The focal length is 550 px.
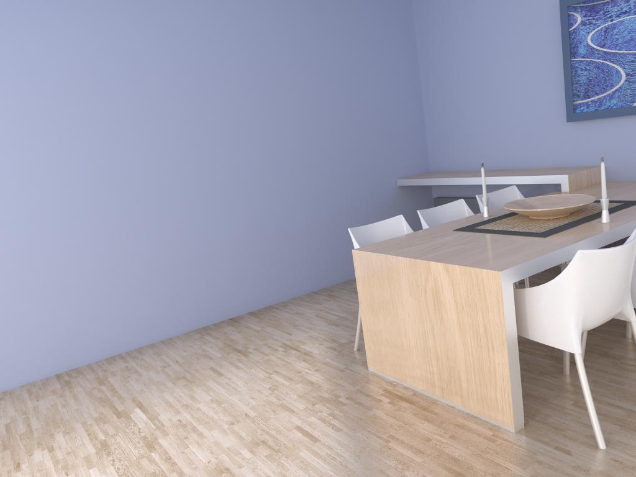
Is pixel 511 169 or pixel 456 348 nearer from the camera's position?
pixel 456 348

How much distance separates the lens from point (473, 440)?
7.70ft

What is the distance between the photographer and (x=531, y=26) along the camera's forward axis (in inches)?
174

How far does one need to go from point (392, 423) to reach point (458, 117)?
3478mm

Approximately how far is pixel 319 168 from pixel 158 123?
1473 millimetres

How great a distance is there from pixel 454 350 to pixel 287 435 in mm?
879

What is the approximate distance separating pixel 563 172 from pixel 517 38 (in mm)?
1238

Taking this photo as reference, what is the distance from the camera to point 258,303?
15.4 ft

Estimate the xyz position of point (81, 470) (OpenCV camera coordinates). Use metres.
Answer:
(-1.10, 1.08, 2.57)

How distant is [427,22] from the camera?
5.29 m

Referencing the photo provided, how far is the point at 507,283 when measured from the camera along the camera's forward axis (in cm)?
226

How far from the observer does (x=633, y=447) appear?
2147 mm

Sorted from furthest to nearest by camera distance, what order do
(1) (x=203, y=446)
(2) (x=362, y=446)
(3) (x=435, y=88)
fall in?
(3) (x=435, y=88) > (1) (x=203, y=446) > (2) (x=362, y=446)

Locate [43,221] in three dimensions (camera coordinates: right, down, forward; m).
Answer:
(-1.86, -0.12, 3.74)

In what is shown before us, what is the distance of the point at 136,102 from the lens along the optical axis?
158 inches

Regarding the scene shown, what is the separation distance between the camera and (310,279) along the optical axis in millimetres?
4966

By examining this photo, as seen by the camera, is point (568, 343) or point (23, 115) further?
point (23, 115)

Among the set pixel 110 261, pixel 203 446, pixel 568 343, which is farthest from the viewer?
pixel 110 261

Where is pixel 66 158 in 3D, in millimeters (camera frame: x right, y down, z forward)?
(-1733, -549, 3790)

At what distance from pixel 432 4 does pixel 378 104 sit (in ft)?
3.44

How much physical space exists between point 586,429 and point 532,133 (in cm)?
293

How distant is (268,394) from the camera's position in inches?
121

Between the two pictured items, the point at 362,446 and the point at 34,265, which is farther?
the point at 34,265
